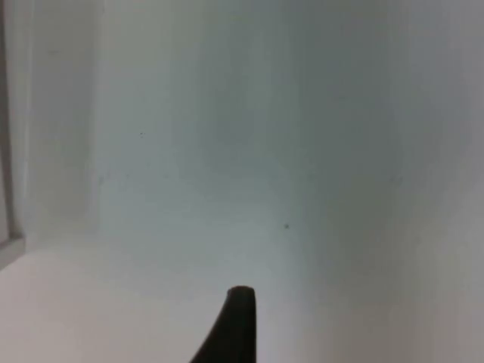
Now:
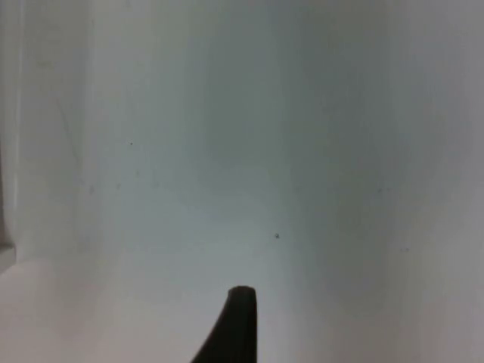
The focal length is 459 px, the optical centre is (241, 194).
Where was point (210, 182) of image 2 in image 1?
[218, 173]
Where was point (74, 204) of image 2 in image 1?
[83, 195]
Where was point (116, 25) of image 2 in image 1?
[125, 15]
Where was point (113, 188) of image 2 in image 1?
[121, 179]
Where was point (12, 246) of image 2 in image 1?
[22, 236]
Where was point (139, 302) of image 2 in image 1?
[147, 292]
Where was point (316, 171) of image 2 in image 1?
[324, 162]
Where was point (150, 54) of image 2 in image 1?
[158, 45]
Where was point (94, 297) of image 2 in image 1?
[102, 287]
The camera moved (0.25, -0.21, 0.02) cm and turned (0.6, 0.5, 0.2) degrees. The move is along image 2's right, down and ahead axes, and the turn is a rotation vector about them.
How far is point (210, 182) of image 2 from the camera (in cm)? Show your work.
Same point in image 1: (218, 173)
Lens distortion: small
Corrected for the turn = (218, 173) rotated by (-0.6, -0.5, -0.2) degrees = (214, 178)
Parallax in x = 214 − 210 = 4 px, too small to triangulate
Depth by eye ≈ 26.7 cm
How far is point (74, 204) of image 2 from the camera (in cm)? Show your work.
Same point in image 1: (83, 195)
Lens distortion: small
Corrected for the turn = (83, 195) rotated by (-0.6, -0.5, -0.2) degrees = (79, 200)
Parallax in x = 79 − 74 = 5 px, too small to triangulate
Depth by eye ≈ 27.5 cm
